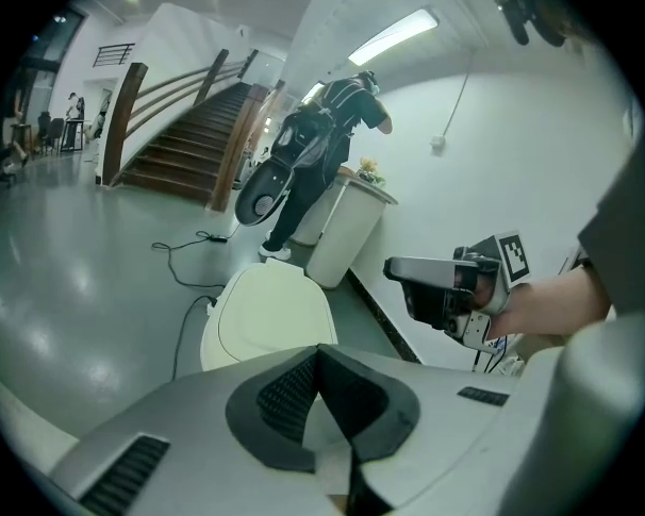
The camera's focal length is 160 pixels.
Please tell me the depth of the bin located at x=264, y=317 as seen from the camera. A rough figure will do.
The bin located at x=264, y=317 sits about 23 cm away.
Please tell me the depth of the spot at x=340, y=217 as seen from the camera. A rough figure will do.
The spot at x=340, y=217 sits about 101 cm away.
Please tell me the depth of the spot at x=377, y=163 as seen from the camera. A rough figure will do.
The spot at x=377, y=163 sits about 135 cm away.
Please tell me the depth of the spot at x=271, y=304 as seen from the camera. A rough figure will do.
The spot at x=271, y=304 sits about 27 cm away.
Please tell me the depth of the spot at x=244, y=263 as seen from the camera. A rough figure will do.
The spot at x=244, y=263 sits about 100 cm away.
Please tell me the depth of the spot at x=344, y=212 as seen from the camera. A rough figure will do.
The spot at x=344, y=212 sits about 99 cm away.
